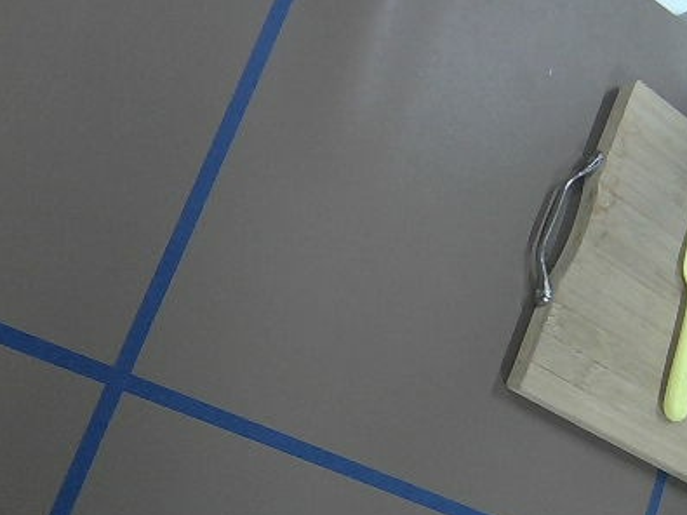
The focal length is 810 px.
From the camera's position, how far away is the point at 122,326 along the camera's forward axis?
0.438 m

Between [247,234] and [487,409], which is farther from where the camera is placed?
[487,409]

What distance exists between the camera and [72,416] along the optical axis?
0.424m

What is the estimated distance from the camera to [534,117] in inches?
22.19

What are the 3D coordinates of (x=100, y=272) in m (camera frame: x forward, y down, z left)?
(0.435, 0.008, 0.131)

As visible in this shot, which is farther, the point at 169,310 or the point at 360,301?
the point at 360,301

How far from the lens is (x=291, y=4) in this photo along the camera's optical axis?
492 millimetres

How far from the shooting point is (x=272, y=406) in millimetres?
471

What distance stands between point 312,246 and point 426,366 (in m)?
0.109

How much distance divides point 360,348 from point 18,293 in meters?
0.200

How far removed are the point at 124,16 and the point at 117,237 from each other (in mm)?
121

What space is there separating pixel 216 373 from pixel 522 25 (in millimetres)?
314

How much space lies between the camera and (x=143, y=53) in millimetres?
453

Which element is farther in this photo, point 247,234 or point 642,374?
point 642,374

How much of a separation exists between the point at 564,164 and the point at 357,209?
165mm

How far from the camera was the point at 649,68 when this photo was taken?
61.0 cm

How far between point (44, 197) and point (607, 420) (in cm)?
39.2

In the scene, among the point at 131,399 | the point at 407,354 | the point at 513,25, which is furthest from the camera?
the point at 513,25

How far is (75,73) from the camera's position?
1.433ft

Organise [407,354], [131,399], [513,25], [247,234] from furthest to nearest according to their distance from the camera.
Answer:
[513,25]
[407,354]
[247,234]
[131,399]

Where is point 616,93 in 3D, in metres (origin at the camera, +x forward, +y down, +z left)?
(0.596, -0.118, -0.197)

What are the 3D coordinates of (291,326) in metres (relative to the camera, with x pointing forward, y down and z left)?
(0.480, 0.041, 0.031)

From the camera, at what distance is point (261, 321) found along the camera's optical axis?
472mm
